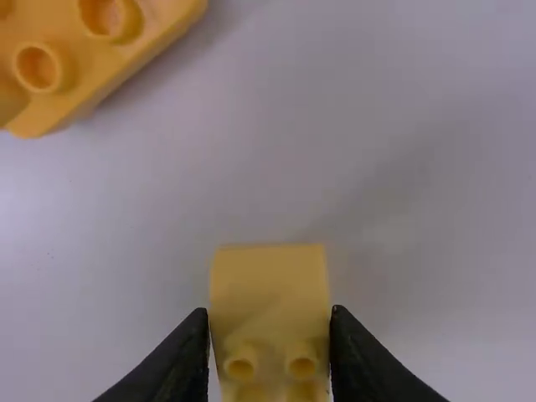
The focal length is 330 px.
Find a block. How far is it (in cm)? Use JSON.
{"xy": [269, 313], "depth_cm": 8.2}
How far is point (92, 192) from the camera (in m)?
0.094
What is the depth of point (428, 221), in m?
0.095
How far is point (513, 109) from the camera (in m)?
0.083
